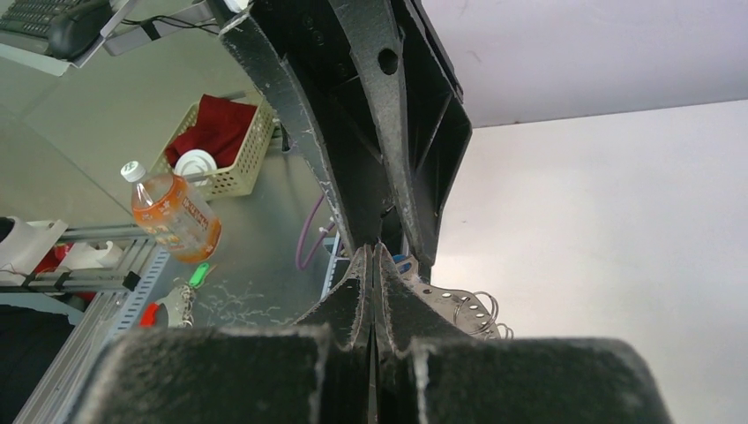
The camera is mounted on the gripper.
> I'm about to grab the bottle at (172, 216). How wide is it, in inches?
Approximately 4.0 in.
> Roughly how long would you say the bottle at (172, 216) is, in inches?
Looks like 7.8 in.
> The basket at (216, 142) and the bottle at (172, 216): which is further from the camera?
That would be the basket.
